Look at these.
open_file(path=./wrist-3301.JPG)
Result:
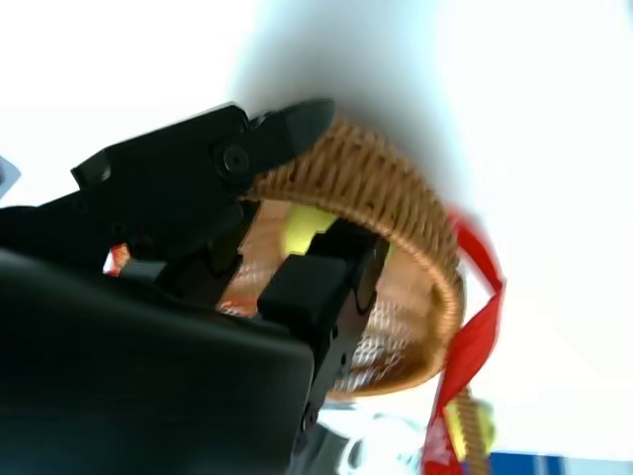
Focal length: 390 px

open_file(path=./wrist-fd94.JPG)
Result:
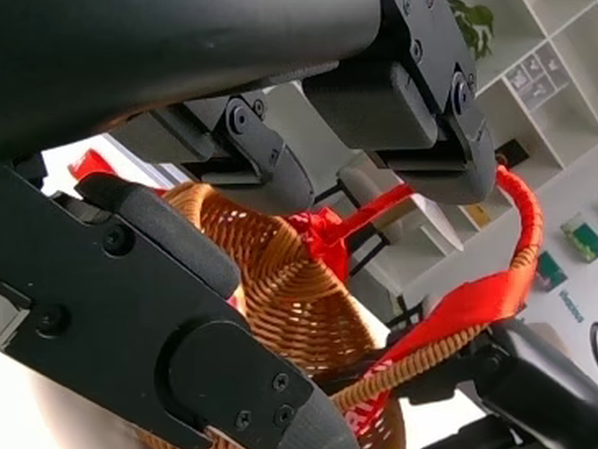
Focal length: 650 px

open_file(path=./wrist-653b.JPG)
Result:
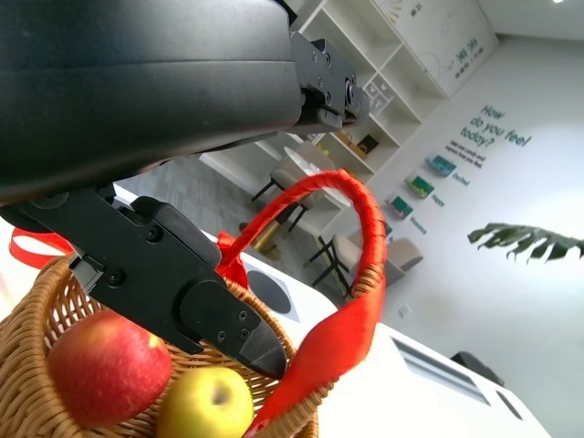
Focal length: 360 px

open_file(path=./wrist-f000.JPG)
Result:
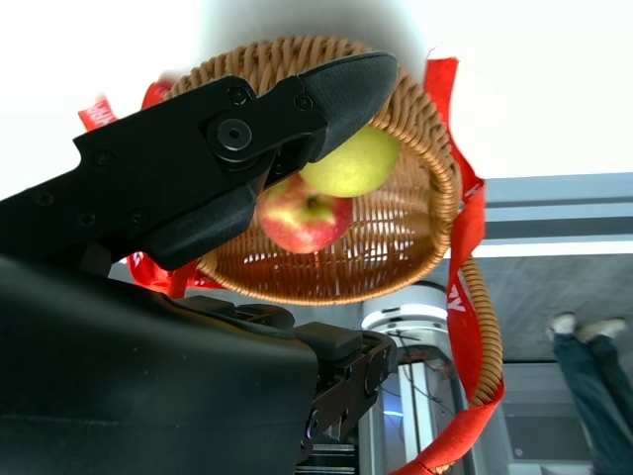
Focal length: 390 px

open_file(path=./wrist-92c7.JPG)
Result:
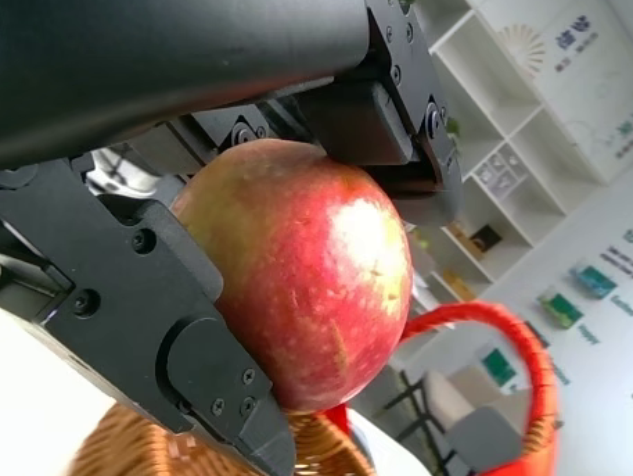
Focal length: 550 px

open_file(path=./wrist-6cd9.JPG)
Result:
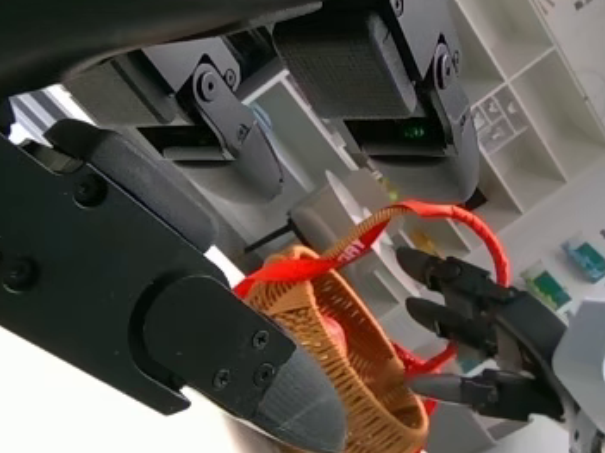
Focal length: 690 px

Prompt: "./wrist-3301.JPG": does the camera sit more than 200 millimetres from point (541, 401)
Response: yes

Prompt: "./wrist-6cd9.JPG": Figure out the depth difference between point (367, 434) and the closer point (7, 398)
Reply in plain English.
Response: Point (367, 434) sits 99 millimetres further back.

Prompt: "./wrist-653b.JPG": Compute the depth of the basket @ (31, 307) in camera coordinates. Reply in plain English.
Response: Maybe 163 millimetres.

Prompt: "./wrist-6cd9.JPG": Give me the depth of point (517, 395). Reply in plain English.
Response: Looks like 449 millimetres.

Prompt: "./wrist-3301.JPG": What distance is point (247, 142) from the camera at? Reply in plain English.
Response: Its depth is about 90 millimetres.

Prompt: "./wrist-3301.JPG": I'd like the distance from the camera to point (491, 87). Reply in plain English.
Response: Maybe 188 millimetres.

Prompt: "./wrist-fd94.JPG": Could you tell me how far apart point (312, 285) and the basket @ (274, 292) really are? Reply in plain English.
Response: It comes to 24 millimetres.

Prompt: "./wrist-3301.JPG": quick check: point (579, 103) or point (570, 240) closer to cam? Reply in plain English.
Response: Point (579, 103) is closer.

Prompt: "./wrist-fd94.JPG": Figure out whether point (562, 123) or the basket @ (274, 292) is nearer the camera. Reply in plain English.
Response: The basket @ (274, 292) is nearer.

